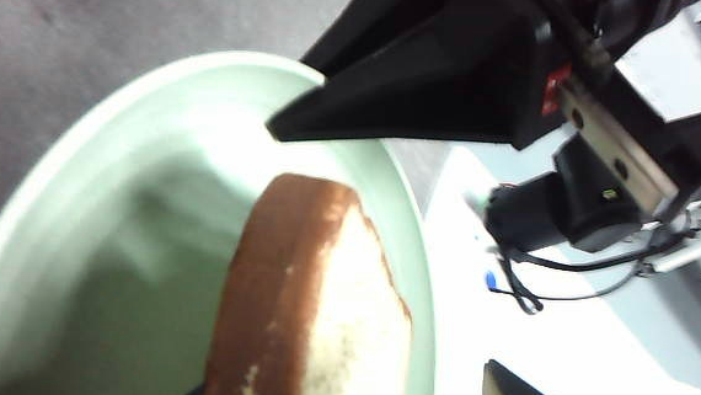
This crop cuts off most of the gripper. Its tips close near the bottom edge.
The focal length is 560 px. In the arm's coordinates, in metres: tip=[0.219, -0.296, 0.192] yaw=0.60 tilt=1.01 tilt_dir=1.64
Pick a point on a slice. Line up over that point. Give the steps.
Slice: at (343, 390)
Where the gripper would land: (369, 377)
Error right in the picture ≈ -0.020 m
Error up in the picture ≈ -0.007 m
Picture right, in the arm's axes = (cos(yaw), sin(yaw)) = (cos(0.60), sin(0.60)) = (0.825, 0.565)
Picture up, in the arm's axes = (-sin(yaw), cos(yaw)) = (-0.565, 0.825)
Move = error right * picture right + error up * picture up = -0.020 * (0.825, 0.565) + (-0.007) * (-0.565, 0.825) = (-0.013, -0.017) m
Target = tip + move = (0.219, -0.296) + (-0.013, -0.017) = (0.206, -0.313) m
Distance to move = sqrt((-0.013)^2 + (-0.017)^2) = 0.021 m
Lined up before moving (within 0.02 m)? 0.021 >= 0.02, so no
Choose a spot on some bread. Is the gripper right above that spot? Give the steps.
Bread: at (305, 364)
Where the gripper would land: (369, 377)
Error right in the picture ≈ -0.033 m
Error up in the picture ≈ -0.007 m, after correcting for the viewing angle (in raw pixels, the point is above the landing spot)
Picture right, in the arm's axes = (cos(yaw), sin(yaw)) = (cos(0.60), sin(0.60)) = (0.825, 0.565)
Picture up, in the arm's axes = (-sin(yaw), cos(yaw)) = (-0.565, 0.825)
Move = error right * picture right + error up * picture up = -0.033 * (0.825, 0.565) + (-0.007) * (-0.565, 0.825) = (-0.023, -0.024) m
Target = tip + move = (0.219, -0.296) + (-0.023, -0.024) = (0.196, -0.320) m
Distance to move = sqrt((-0.023)^2 + (-0.024)^2) = 0.033 m
Lined up (within 0.02 m)? 0.033 >= 0.02, so no
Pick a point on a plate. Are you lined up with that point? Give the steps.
Plate: at (108, 255)
Where the gripper would land: (369, 377)
Error right in the picture ≈ -0.049 m
Error up in the picture ≈ 0.031 m
Picture right, in the arm's axes = (cos(yaw), sin(yaw)) = (cos(0.60), sin(0.60)) = (0.825, 0.565)
Picture up, in the arm's axes = (-sin(yaw), cos(yaw)) = (-0.565, 0.825)
Move = error right * picture right + error up * picture up = -0.049 * (0.825, 0.565) + 0.031 * (-0.565, 0.825) = (-0.058, -0.002) m
Target = tip + move = (0.219, -0.296) + (-0.058, -0.002) = (0.161, -0.298) m
Distance to move = sqrt((-0.058)^2 + (-0.002)^2) = 0.058 m
Lined up (within 0.02 m)? 0.058 >= 0.02, so no
